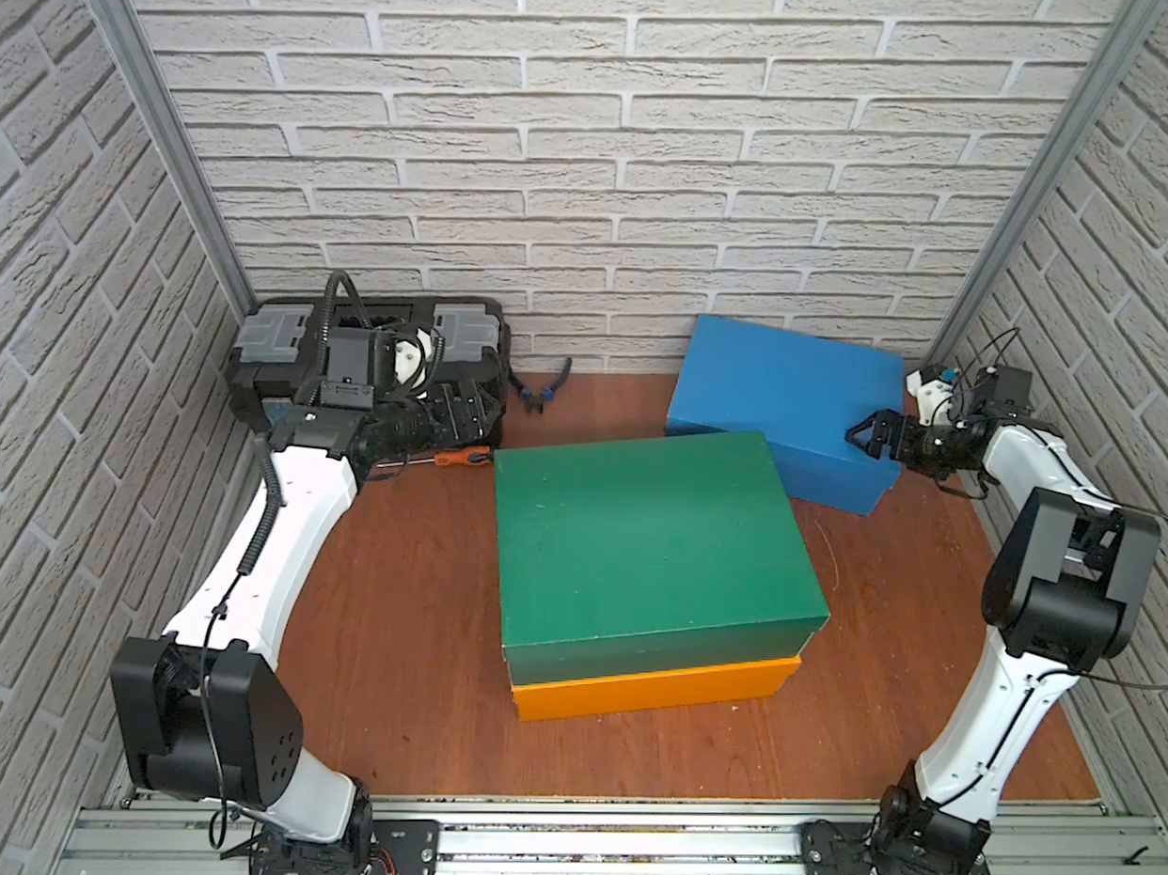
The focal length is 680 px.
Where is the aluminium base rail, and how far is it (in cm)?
(585, 852), 77.2 cm
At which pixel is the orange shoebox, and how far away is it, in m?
(536, 699), 0.783 m
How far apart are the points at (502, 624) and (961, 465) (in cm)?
60.3
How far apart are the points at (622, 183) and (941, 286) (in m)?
0.57
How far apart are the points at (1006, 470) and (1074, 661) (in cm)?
19.9
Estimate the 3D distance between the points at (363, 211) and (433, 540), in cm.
50.4
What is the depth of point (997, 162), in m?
0.96
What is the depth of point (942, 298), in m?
1.15
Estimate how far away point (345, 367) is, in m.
0.62
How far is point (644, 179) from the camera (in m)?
0.98
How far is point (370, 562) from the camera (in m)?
0.99
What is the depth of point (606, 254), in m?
1.09
